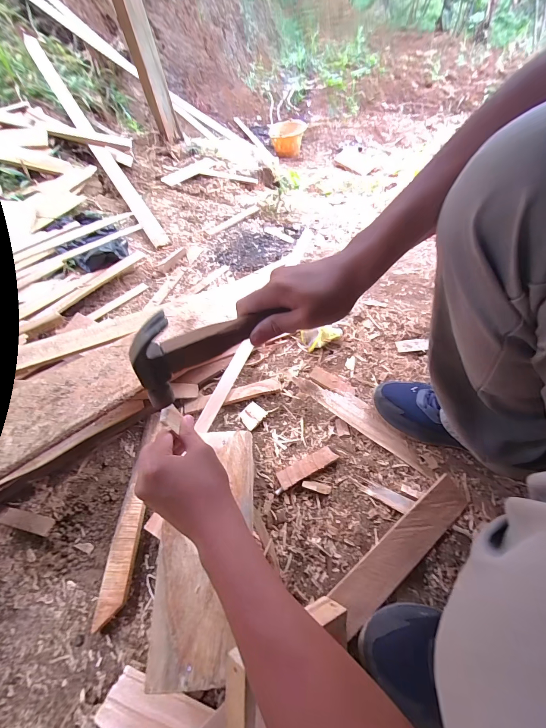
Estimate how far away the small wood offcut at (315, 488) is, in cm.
51.6
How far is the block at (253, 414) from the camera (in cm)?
60.9
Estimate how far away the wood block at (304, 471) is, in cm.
53.4
